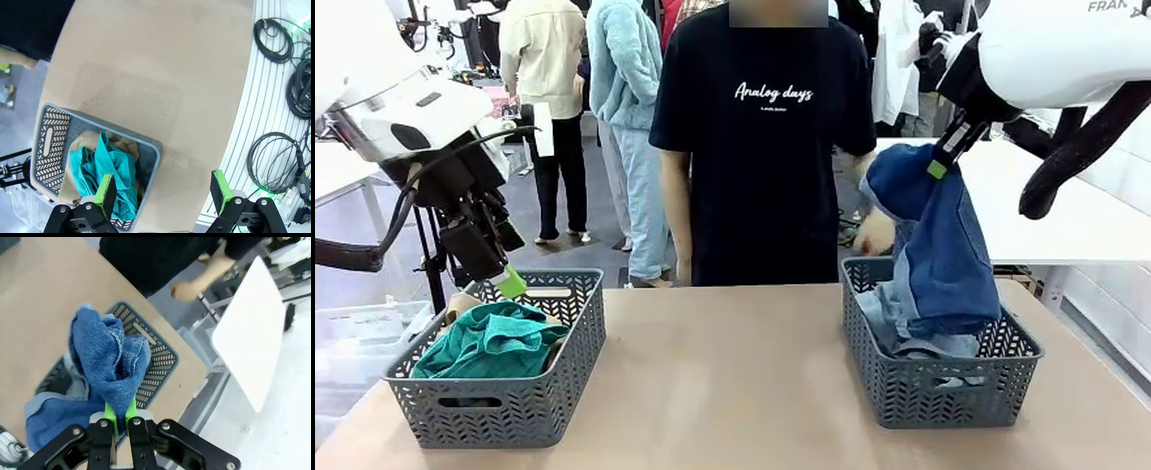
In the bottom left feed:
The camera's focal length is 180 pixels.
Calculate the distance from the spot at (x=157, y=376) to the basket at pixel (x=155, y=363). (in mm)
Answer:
Looks like 60 mm.
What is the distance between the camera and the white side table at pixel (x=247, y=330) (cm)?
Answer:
Somewhere near 82.5 cm.
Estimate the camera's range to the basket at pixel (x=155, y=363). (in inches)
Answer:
About 21.0 in.
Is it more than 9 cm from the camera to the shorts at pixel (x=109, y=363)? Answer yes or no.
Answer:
yes
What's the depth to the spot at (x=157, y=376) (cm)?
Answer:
I'd say 48.4 cm.
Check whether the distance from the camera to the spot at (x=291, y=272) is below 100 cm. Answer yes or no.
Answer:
no
